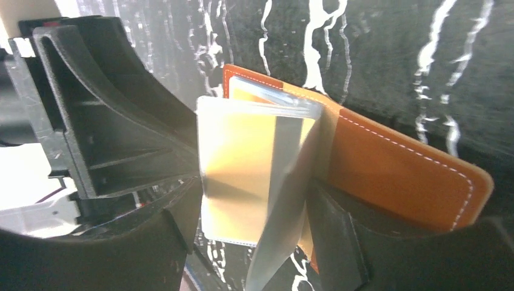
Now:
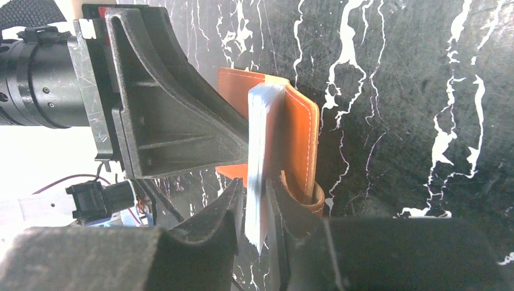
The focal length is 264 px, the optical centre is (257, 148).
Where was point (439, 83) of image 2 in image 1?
[409, 121]
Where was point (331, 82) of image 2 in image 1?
hidden
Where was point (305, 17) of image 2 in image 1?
[269, 35]
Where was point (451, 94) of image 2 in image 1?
[423, 135]
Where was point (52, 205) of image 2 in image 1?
[54, 212]
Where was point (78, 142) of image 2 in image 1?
hidden
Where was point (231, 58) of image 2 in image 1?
[205, 73]
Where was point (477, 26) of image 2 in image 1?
[447, 59]
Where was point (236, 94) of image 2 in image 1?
hidden
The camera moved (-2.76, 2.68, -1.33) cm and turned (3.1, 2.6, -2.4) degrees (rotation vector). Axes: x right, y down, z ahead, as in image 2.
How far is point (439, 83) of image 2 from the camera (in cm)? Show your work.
Match in image 1: (409, 121)
Lens distortion: small
Corrected for the turn = (409, 121) rotated by (-3.1, -2.6, 2.4) degrees = (394, 142)
Disparity in y = 142 - 83 = 59 px
Pixels from centre = 142 - 148 = -6 px
Depth = (focal length * move down - pixels from centre * move ahead) / disparity = (264 * 2.68 - (-6) * (-1.33)) / 59 = (707.52 - 7.98) / 59 = 699.54 / 59 = 11.9 cm
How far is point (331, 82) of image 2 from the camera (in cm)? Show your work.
Match in image 1: hidden, so can't triangulate
Estimated depth: about 16.1 cm
